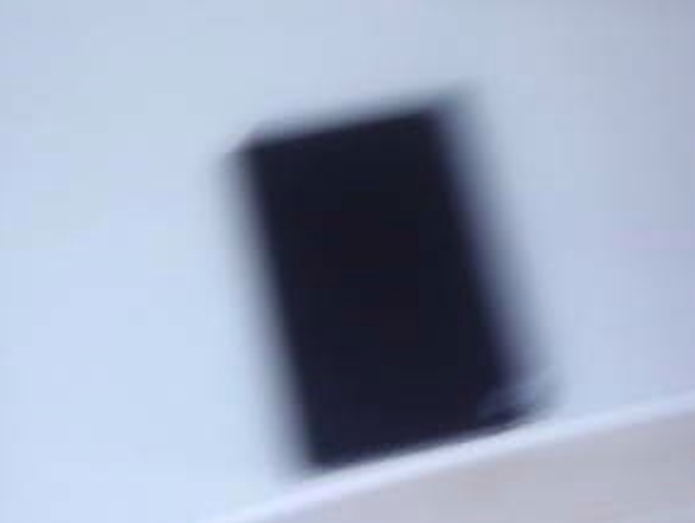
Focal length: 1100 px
The distance from the camera to the spot at pixel (95, 424) is 36 centimetres.
The scene depth at the spot at pixel (604, 395) is 37 centimetres.
In this image, the depth of the spot at pixel (282, 233) is roughly 38 centimetres.
As the crow flies, the spot at pixel (23, 388) to the spot at pixel (364, 473) is 12 centimetres.
The distance between the lens and the spot at pixel (364, 473) is 36 centimetres.
Seen from the camera, the spot at pixel (23, 388) lies at a depth of 36 centimetres.
